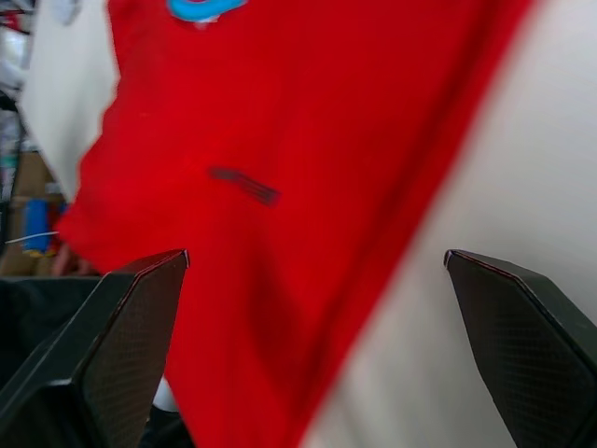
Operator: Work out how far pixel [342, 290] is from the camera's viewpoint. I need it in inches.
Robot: 4 in or so.
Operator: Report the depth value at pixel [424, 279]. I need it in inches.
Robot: Close to 4 in.
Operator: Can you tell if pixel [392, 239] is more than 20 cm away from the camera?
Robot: No
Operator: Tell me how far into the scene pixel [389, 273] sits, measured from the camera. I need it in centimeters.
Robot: Estimated at 11 cm.
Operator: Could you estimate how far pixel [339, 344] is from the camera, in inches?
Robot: Depth: 5 in.
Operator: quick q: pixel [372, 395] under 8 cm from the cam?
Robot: No
